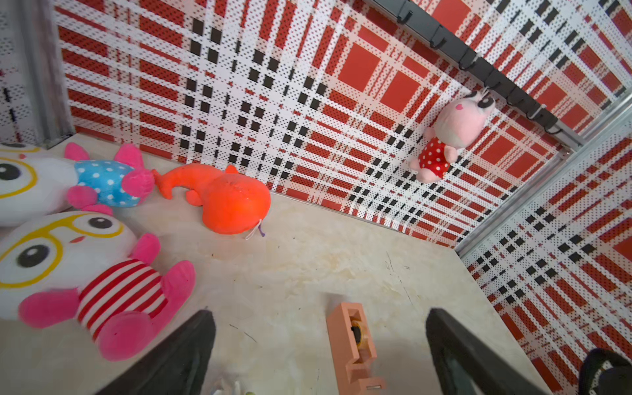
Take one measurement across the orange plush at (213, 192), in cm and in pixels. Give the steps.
Real size ≈ 19.8 cm
Endpoints: (172, 169), (261, 220)
Size in pixels = √((261 − 172)² + (220 − 169)²) = 103 px
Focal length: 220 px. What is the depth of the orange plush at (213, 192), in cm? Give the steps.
Distance from the camera = focal length × real size ÷ size in pixels = 220 × 19.8 ÷ 103 = 42.3 cm
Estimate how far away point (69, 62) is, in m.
0.409
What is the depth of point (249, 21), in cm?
40.7
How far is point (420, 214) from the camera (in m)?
0.766
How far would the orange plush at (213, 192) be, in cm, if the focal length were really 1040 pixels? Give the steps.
Distance from the camera = focal length × real size ÷ size in pixels = 1040 × 19.8 ÷ 103 = 199.9 cm
